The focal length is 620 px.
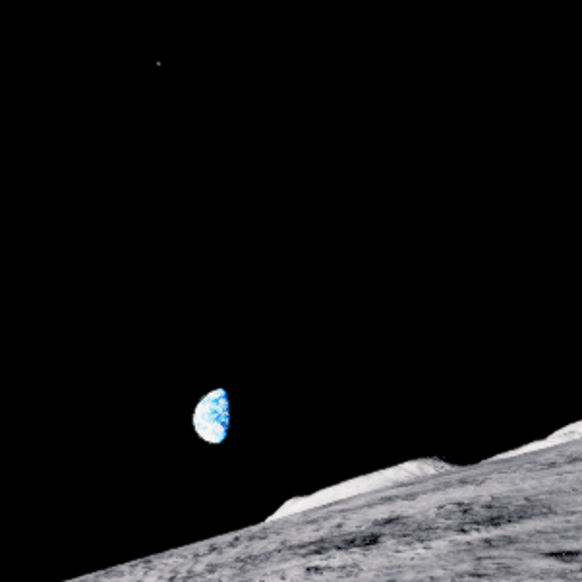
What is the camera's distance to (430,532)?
65.3 feet

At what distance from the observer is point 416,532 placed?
2099cm

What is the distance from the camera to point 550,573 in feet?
34.3

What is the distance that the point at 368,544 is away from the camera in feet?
71.9

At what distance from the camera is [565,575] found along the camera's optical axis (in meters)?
10.0

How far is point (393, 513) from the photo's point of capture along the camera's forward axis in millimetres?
31429

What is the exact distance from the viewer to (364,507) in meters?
43.0

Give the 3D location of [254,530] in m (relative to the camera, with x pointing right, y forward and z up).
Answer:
(-3.05, 55.92, -22.08)

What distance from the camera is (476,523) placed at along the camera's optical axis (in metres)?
19.1

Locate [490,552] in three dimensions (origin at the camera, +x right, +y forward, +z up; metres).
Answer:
(4.83, 13.85, -6.41)

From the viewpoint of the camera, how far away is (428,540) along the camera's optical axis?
1831cm
